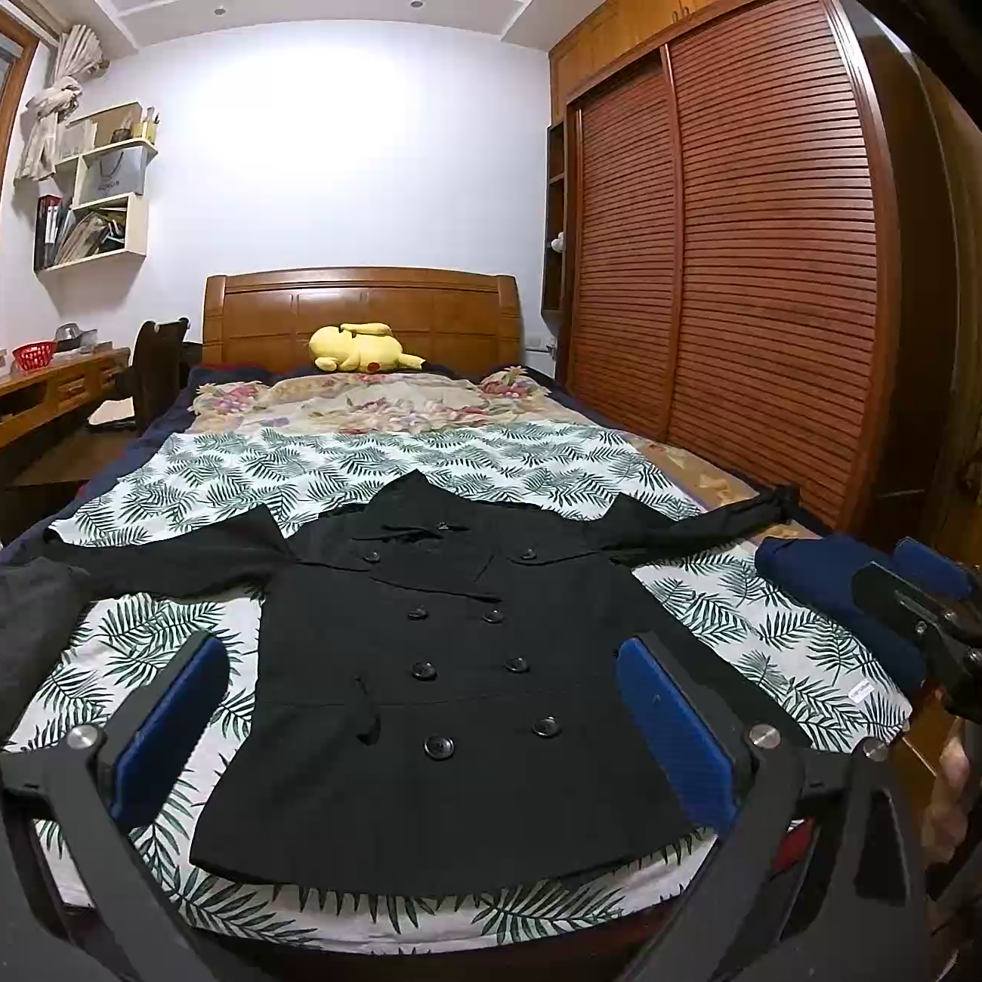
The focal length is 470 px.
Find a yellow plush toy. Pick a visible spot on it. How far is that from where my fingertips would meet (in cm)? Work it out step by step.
Where the fingertips would meet: at (424, 624), depth: about 13.1 cm
Yellow plush toy: at (362, 348), depth: about 179.6 cm
Forward = object depth - fingertip depth = 179.6 - 13.1 = 166.5 cm
Right of the fingertips: about -25.0 cm
Down from the fingertips: about -66.0 cm
Straight-line distance = sqrt(forward^2 + right^2 + down^2) = sqrt(166.5^2 + (-25.0)^2 + (-66.0)^2) = 180.8 cm
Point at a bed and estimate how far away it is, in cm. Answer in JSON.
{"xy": [353, 467], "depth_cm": 96.6}
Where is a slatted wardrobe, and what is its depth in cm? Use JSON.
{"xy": [732, 265], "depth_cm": 87.0}
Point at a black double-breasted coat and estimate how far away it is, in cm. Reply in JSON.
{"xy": [443, 717], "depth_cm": 36.1}
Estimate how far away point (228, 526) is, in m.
0.609
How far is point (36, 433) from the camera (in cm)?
118.9
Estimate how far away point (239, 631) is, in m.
0.467
